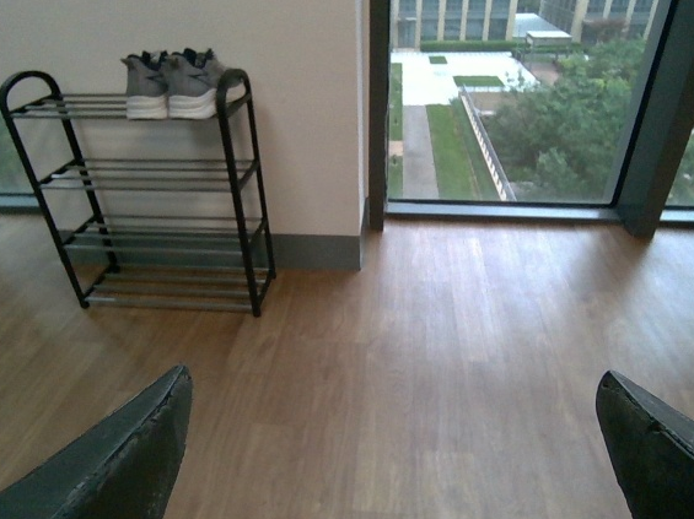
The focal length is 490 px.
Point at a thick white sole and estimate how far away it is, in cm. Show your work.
Position in the image: (140, 107)
Edges: (127, 107), (167, 107)
Size in pixels = 167 - 127 = 40 px
Real size ≈ 7.8 cm
Depth = focal length × real size / size in pixels = 490 × 7.8 / 40 = 95.5 cm
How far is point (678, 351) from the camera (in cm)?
111.5
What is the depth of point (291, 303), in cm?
126.8
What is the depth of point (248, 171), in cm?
110.6
